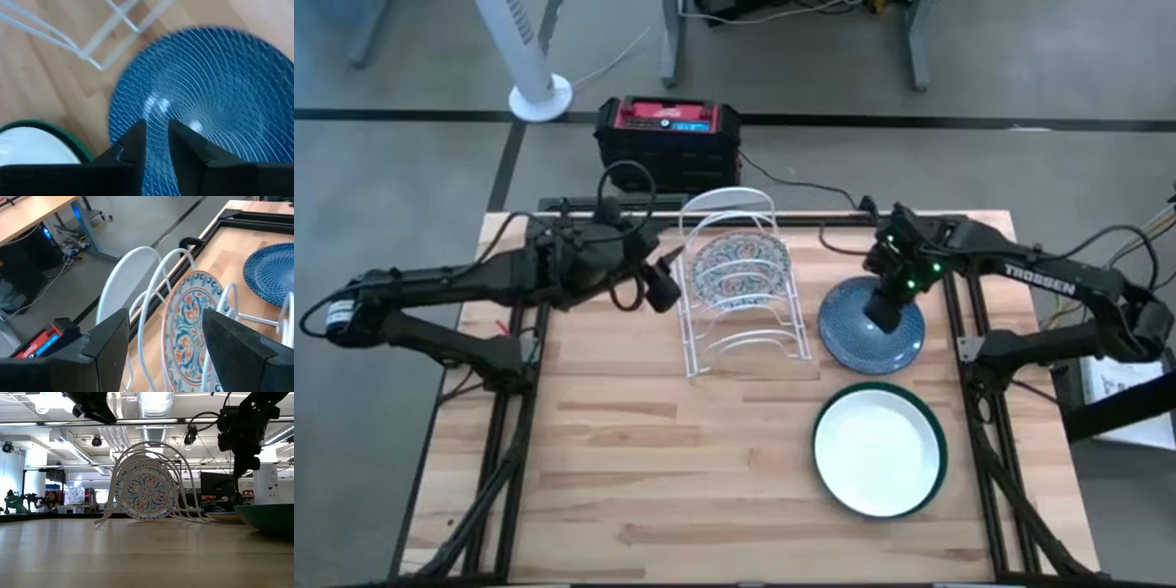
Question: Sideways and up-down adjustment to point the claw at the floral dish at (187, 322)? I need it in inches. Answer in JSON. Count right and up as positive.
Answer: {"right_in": 1.8, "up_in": -3.9}

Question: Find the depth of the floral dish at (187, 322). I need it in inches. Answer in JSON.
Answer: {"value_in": 11.4}

